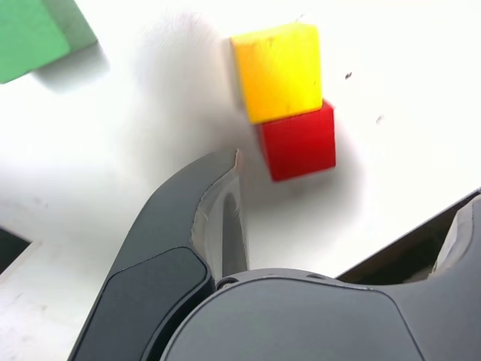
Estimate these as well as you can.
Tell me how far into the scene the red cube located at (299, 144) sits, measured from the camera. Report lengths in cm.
16.1
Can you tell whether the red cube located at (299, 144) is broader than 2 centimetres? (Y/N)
Y.
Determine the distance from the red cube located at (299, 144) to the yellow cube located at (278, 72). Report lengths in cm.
4.1
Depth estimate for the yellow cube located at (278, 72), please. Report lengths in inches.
5.5
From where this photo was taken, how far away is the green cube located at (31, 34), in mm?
124
